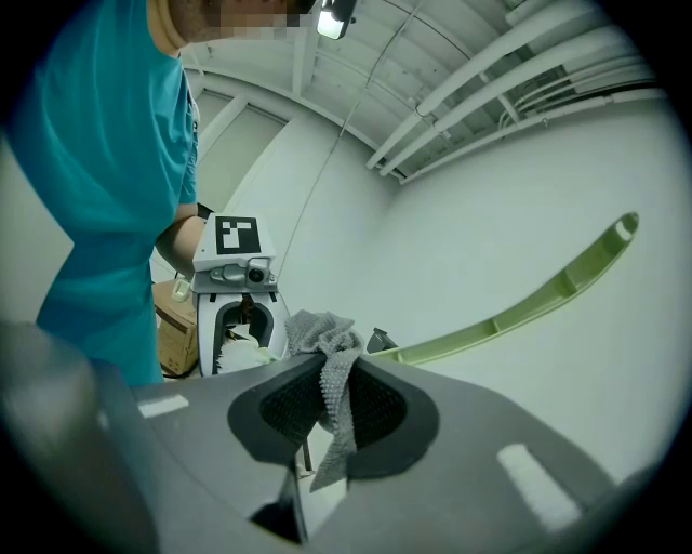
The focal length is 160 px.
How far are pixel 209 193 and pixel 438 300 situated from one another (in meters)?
2.431

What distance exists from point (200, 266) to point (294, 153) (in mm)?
1978

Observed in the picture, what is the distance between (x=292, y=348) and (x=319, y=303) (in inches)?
69.07

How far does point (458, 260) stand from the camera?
71.1 cm

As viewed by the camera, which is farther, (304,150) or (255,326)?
(304,150)

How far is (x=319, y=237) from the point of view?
1746 mm

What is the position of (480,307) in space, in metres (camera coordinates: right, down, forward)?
(0.530, 0.139, 0.515)

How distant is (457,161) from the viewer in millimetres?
1032

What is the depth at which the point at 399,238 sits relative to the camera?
1.321 meters

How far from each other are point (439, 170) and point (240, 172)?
2.116 meters

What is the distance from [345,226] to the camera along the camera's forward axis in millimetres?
1793

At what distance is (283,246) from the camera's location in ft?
5.498

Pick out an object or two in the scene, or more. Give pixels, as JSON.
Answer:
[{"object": "pale green handle", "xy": [520, 310]}, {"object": "white wall", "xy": [508, 184]}, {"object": "cloth", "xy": [333, 404]}]

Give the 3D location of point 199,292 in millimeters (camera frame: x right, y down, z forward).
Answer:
(-159, 23, 147)

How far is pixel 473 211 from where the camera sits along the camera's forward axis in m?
0.738

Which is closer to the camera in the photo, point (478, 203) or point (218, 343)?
point (218, 343)

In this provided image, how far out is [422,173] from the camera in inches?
55.65

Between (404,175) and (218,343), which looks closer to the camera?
(218,343)
